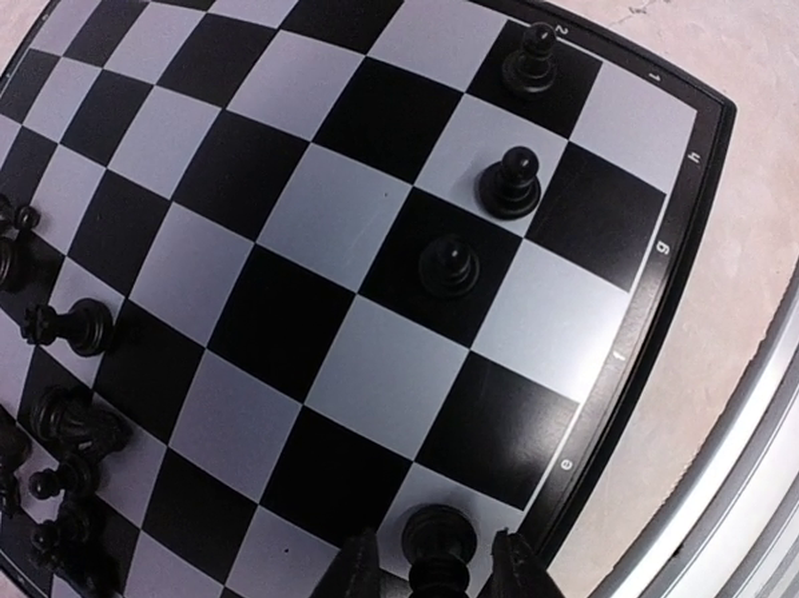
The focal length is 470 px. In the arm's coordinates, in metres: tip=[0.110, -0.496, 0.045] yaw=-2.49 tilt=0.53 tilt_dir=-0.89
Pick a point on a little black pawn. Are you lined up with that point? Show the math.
Little black pawn: at (440, 587)
Where the gripper would land: (434, 554)
Error right in the picture ≈ 0.001 m
Error up in the picture ≈ -0.004 m
Picture right, in the arm's axes = (cos(yaw), sin(yaw)) = (cos(-2.49), sin(-2.49)) = (-0.795, -0.606)
Picture up, in the arm's axes = (-sin(yaw), cos(yaw)) = (0.606, -0.795)
Move = error right × picture right + error up × picture up = 0.001 × (-0.795, -0.606) + (-0.004) × (0.606, -0.795) = (-0.003, 0.003) m
Goal = tip + move = (0.110, -0.496) + (-0.003, 0.003) = (0.107, -0.493) m
Distance to move = √((-0.003)² + 0.003²) = 0.004 m
Lined up (within 0.02 m)? 0.004 < 0.02, so yes
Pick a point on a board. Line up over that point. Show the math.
Board: at (287, 327)
Where the gripper would land: (434, 554)
Error right in the picture ≈ -0.038 m
Error up in the picture ≈ 0.051 m
Picture right, in the arm's axes = (cos(yaw), sin(yaw)) = (cos(-2.49), sin(-2.49)) = (-0.795, -0.606)
Picture up, in the arm's axes = (-sin(yaw), cos(yaw)) = (0.606, -0.795)
Move = error right × picture right + error up × picture up = -0.038 × (-0.795, -0.606) + 0.051 × (0.606, -0.795) = (0.061, -0.018) m
Goal = tip + move = (0.110, -0.496) + (0.061, -0.018) = (0.171, -0.514) m
Distance to move = √(0.061² + (-0.018)²) = 0.064 m
Lined up already (within 0.02 m)? 0.064 ≥ 0.02, so no
